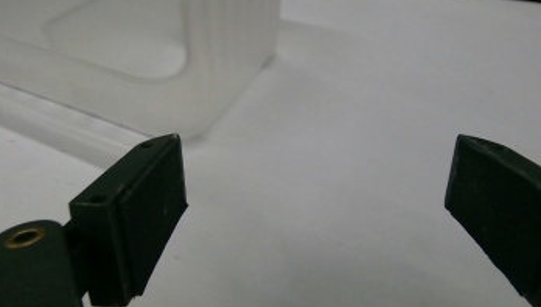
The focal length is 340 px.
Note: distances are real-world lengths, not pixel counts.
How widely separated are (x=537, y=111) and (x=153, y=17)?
0.918 ft

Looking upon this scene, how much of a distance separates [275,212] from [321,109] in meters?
0.09

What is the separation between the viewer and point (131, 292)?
0.238ft

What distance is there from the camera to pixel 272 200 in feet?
0.59

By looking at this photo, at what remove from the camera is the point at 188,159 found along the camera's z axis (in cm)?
20.1

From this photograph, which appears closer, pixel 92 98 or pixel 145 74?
pixel 92 98

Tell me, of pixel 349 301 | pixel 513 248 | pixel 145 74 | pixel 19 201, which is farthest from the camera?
pixel 145 74

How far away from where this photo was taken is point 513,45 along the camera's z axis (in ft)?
0.89

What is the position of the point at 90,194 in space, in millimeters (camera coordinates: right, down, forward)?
(-35, 8, 69)

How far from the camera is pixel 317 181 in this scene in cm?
18.6

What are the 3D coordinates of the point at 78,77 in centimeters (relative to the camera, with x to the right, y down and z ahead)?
(-10.7, -4.3, 19.2)

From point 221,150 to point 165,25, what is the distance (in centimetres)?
12.7

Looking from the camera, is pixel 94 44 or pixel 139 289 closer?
pixel 139 289

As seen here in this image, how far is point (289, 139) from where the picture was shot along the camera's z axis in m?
0.21

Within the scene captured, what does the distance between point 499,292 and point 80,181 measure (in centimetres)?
21.6

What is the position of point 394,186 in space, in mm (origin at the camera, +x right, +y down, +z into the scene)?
(68, 18, 182)

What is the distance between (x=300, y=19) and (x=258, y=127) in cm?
14.8

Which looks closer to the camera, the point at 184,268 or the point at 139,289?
the point at 139,289

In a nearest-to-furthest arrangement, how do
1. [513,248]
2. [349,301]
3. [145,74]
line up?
[513,248] → [349,301] → [145,74]

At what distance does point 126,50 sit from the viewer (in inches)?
9.45

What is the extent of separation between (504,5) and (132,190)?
39.7 centimetres

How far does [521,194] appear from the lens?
70 millimetres

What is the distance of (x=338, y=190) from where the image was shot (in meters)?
0.18
